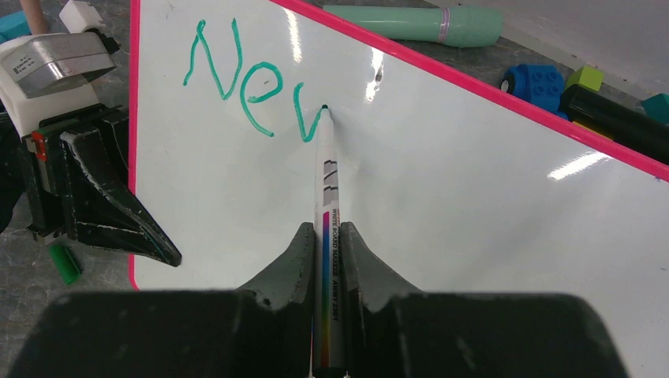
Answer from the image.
Depth-wise, the surface at <115, 279> exceeds the surface at <166, 163> by 11.2 centimetres.
distance from the surface at <166, 163> to the surface at <528, 94> is roughly 36.5 centimetres
Of the surface at <340, 60> and the surface at <664, 132>, the camera is farther from the surface at <664, 132>.
Comparing how far the surface at <409, 79> and the surface at <528, 94> are from the camera, the nearer is the surface at <409, 79>.
The camera is separated from the surface at <127, 62> by 38.4 centimetres.
